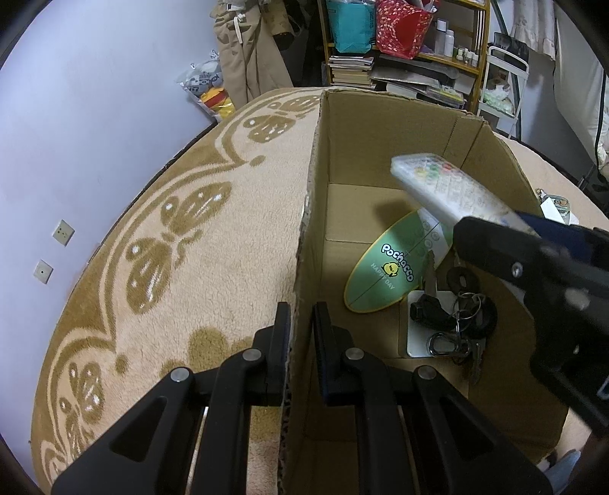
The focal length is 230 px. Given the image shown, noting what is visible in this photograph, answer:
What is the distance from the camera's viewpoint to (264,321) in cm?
18.5

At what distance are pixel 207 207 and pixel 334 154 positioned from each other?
164mm

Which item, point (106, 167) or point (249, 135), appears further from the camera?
point (106, 167)

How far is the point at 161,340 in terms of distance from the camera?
0.185 metres

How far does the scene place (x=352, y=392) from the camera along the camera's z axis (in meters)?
0.064

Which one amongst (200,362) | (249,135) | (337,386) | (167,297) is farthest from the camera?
(249,135)

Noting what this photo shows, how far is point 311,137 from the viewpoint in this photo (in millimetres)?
311

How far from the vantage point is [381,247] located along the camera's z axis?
185mm

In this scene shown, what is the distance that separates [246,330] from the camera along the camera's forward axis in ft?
0.600

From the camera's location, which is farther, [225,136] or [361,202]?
[225,136]

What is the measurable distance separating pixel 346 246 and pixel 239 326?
0.371 feet

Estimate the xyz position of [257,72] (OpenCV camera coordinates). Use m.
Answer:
(-0.194, -0.785, 0.824)

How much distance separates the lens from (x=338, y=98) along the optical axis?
15.0cm

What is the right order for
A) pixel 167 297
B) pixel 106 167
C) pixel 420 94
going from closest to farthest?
pixel 167 297
pixel 106 167
pixel 420 94

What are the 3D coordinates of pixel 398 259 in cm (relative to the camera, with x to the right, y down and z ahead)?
(7.8, 0.9, 17.8)

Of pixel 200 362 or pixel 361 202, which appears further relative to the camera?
pixel 361 202

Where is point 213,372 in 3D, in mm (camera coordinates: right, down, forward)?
(-31, 44, 71)

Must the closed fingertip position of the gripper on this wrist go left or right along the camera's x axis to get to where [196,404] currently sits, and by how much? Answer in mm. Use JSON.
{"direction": "left", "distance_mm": 34}

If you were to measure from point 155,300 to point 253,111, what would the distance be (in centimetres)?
38.8

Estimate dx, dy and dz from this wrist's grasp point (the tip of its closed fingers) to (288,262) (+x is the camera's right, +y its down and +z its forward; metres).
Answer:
(-0.011, -0.022, 0.080)

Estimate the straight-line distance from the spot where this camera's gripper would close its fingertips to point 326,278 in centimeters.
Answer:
6.3

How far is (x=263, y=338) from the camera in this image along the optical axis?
0.291 ft

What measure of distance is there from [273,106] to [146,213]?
0.307 metres

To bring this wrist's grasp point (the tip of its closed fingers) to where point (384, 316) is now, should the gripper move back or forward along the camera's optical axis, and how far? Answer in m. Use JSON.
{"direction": "forward", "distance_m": 0.038}

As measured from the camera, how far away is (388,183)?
0.222m

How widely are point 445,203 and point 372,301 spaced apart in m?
0.097

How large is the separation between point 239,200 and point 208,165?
0.366 feet
